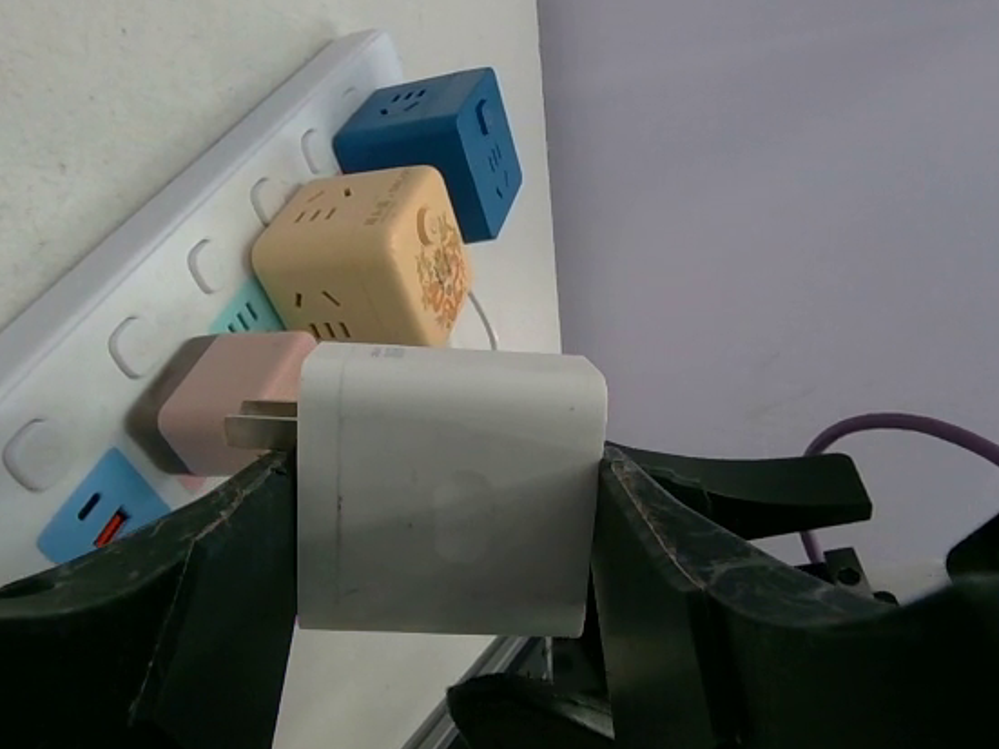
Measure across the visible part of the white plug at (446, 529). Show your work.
Real size ≈ 5.4 cm
Endpoints: (441, 631), (455, 350)
Size in pixels = √((455 − 441)² + (631 − 350)²) = 281 px
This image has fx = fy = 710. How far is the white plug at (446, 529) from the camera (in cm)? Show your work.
Distance from the camera = focal length × real size ÷ size in pixels = 710 × 5.4 ÷ 281 = 13.6 cm
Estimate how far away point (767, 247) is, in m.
0.688
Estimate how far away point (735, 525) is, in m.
0.208
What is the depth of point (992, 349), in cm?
62.5
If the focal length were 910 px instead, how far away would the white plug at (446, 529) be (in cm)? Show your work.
Distance from the camera = focal length × real size ÷ size in pixels = 910 × 5.4 ÷ 281 = 17.5 cm
